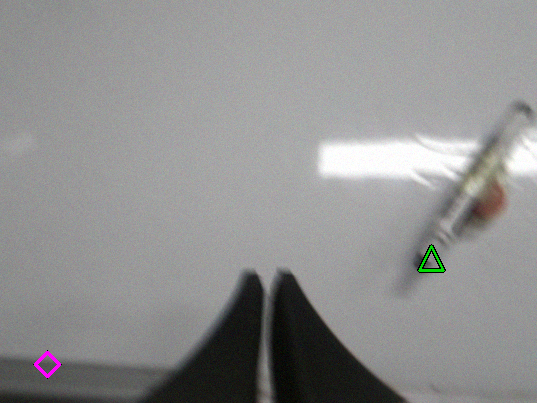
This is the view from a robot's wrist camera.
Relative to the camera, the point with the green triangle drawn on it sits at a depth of 24.2 centimetres.
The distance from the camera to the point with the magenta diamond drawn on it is 24.1 centimetres.
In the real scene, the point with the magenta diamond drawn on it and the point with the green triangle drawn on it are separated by 23.0 centimetres, point to point.
